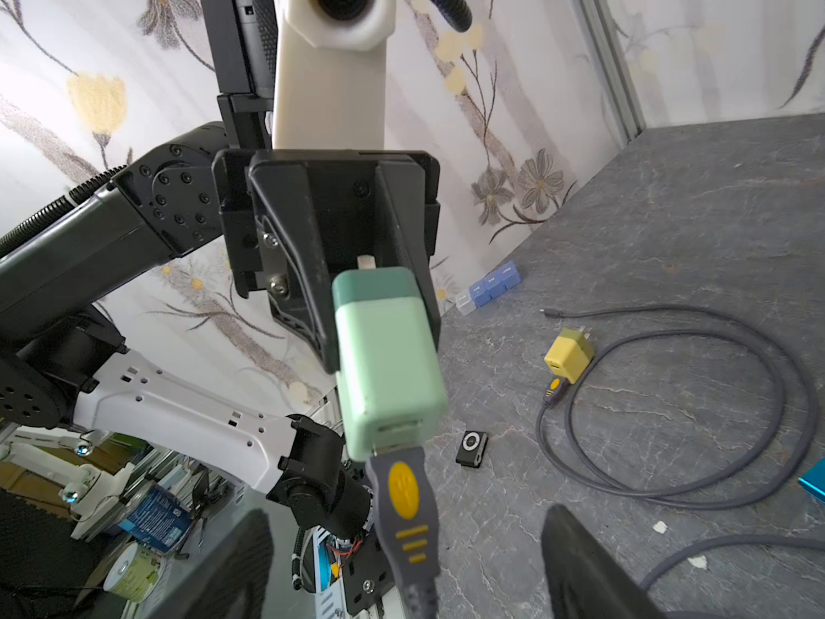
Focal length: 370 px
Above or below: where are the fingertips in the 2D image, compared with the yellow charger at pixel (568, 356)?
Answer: In the 2D image, the fingertips are below the yellow charger at pixel (568, 356).
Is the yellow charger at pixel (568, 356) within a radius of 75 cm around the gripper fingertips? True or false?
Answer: True.
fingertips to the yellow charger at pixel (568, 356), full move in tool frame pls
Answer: The fingertips will meet the yellow charger at pixel (568, 356) after a gripper-frame move of 18.5 cm right, 12.9 cm down and 29.2 cm forward.
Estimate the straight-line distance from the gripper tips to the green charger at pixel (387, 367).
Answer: The gap between the jaw tips and the green charger at pixel (387, 367) is about 4.0 cm.
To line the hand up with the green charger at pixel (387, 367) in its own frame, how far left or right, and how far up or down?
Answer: Aligning the claw with the green charger at pixel (387, 367) in the end effector's frame takes 0.4 cm left and 3.2 cm up.
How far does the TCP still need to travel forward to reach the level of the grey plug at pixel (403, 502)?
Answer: The forward distance from the fingertips along the tool axis to the grey plug at pixel (403, 502) is 0.9 cm.
